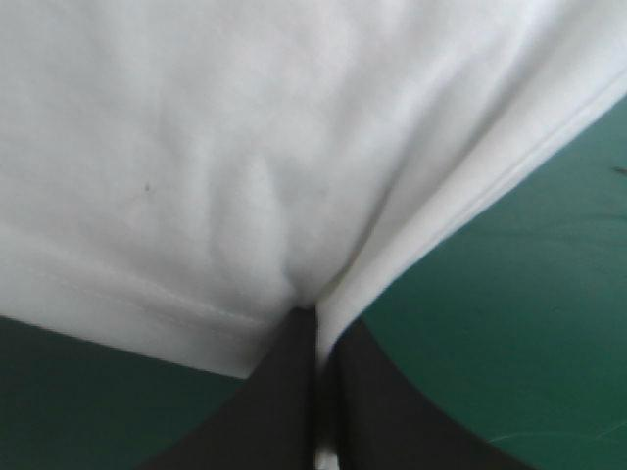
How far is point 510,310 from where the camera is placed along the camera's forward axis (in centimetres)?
11.4

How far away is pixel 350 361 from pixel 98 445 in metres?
0.078

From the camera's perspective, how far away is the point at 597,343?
11.8 cm

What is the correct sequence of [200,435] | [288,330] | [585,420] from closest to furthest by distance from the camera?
[200,435] → [288,330] → [585,420]

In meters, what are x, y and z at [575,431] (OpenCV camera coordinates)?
(0.071, 0.059, 0.131)

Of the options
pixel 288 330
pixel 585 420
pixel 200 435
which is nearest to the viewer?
pixel 200 435

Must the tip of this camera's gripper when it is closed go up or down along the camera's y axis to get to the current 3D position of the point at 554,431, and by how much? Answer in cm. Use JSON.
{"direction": "down", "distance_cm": 2.7}

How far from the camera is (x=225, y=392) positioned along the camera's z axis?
0.121 m

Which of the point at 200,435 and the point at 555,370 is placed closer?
the point at 200,435

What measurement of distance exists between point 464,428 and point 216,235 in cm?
6.5

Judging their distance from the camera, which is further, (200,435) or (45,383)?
(45,383)

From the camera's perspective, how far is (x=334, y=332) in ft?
0.340

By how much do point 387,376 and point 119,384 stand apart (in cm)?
6.9

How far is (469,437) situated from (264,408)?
0.030 metres

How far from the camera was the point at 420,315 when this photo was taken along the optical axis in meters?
0.114

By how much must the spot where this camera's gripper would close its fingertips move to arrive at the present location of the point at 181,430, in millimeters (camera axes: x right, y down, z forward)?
(-35, 24, 3)

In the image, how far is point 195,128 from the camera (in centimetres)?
10.5

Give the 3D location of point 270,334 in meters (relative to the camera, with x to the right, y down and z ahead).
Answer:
(-0.010, 0.030, 0.119)

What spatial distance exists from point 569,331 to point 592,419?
0.032m

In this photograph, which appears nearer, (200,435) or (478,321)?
(200,435)

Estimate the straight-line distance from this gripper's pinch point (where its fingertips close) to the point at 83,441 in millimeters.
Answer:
65

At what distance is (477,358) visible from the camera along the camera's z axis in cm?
11.9

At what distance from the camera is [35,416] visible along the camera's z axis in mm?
120

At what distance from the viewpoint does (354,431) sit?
2.76 inches

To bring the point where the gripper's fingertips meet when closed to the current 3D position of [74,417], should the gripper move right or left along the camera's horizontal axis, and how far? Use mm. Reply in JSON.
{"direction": "left", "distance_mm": 60}

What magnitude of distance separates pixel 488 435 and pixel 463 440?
2.97 inches

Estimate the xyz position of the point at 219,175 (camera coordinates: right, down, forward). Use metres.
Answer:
(-0.021, -0.008, 0.107)
